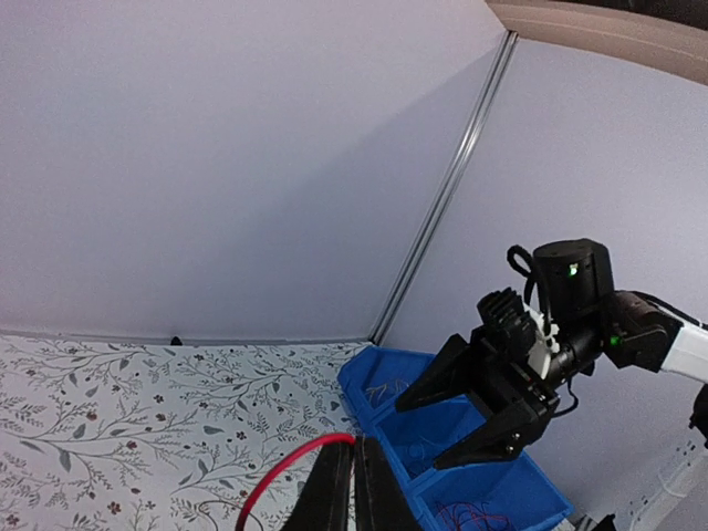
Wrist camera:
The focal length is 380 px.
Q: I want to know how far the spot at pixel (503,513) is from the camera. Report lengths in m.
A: 0.535 m
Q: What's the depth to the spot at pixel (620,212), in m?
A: 0.635 m
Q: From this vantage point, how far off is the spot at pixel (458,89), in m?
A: 0.824 m
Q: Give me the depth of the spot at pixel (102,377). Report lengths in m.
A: 0.486 m
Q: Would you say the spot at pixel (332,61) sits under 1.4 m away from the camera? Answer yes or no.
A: Yes
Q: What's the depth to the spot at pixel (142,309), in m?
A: 0.617 m
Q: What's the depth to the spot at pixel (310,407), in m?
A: 0.659 m
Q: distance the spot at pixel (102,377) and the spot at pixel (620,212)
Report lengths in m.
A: 0.995 m
